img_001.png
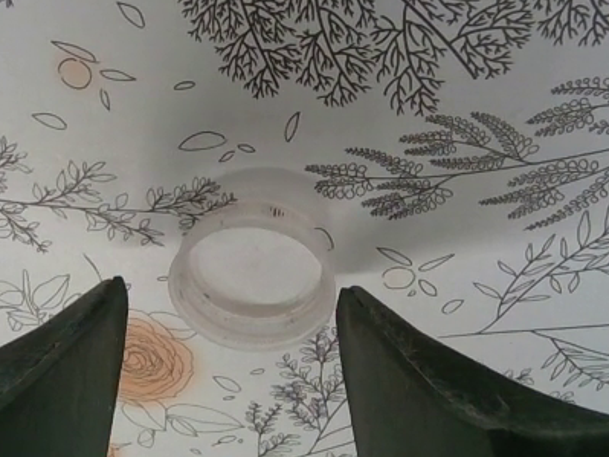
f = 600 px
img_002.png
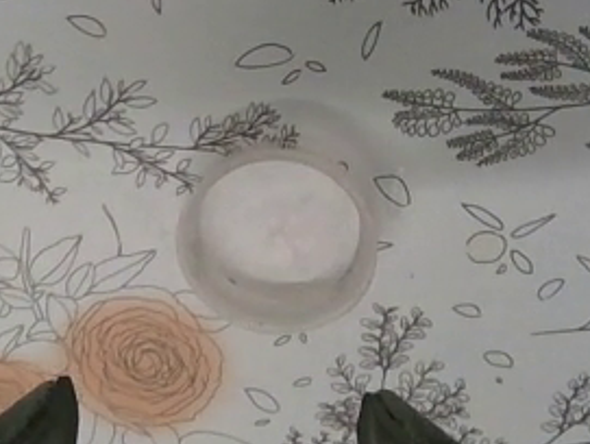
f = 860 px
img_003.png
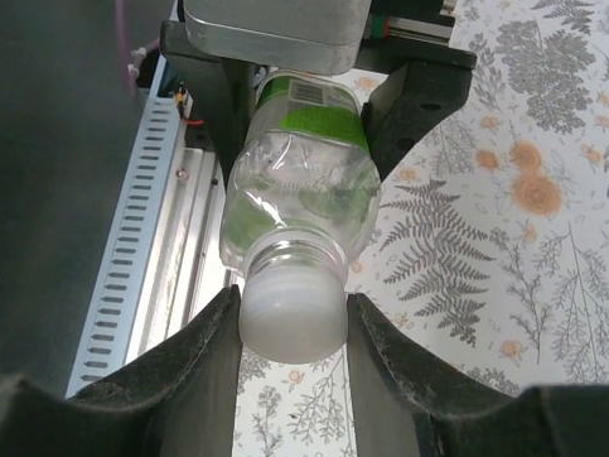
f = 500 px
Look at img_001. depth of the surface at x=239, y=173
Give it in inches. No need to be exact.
About 6 inches from the camera.

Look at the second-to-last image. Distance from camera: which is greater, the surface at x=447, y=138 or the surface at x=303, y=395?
The surface at x=303, y=395 is the more distant one.

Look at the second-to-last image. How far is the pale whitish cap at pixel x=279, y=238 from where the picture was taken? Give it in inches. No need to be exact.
Roughly 7 inches.

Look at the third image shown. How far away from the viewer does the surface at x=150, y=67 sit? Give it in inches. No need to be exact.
About 21 inches.

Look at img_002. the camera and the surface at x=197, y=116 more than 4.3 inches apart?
yes

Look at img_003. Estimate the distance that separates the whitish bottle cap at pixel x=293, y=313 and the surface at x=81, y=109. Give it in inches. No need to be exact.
Around 18 inches, point to point.

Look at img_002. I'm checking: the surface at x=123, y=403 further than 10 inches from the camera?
no

